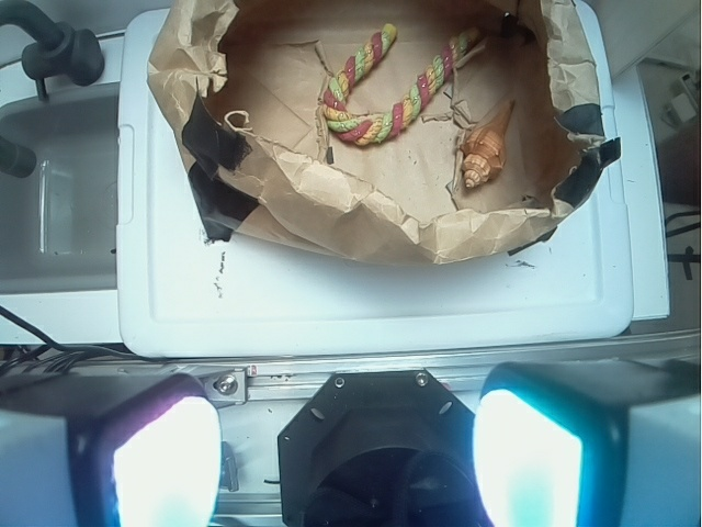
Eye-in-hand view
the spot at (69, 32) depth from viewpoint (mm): 266
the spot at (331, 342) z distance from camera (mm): 283
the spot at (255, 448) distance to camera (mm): 278
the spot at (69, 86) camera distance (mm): 298
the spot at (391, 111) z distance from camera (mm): 292
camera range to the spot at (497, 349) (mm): 282
